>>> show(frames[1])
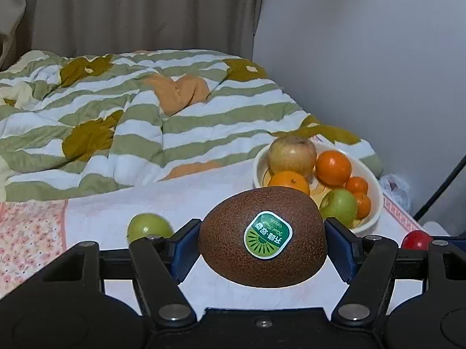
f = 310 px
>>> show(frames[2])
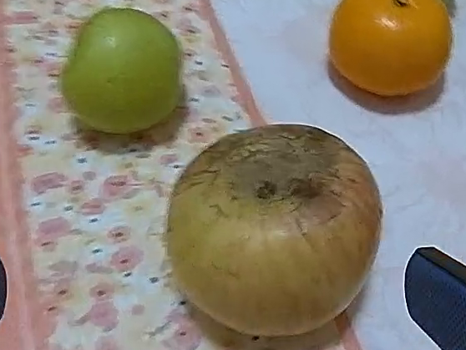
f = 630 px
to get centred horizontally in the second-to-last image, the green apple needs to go left.
